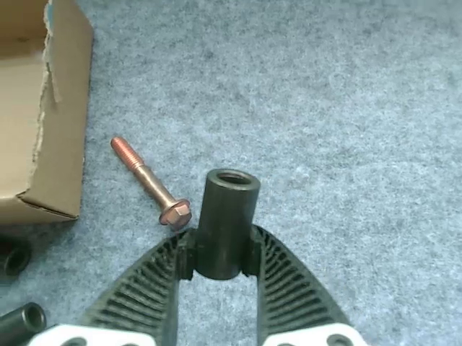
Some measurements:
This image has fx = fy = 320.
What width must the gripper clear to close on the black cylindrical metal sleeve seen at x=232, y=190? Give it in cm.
Around 1.8 cm, I'd say.
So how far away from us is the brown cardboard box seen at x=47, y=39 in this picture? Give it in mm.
About 182 mm.
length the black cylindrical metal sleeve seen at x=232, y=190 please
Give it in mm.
That's around 39 mm.
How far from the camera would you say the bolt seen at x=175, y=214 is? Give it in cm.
The camera is 18.6 cm from the bolt seen at x=175, y=214.
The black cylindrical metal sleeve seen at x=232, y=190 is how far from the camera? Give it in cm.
Its depth is about 10.5 cm.
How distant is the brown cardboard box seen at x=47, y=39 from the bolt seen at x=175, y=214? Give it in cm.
They're about 12.1 cm apart.
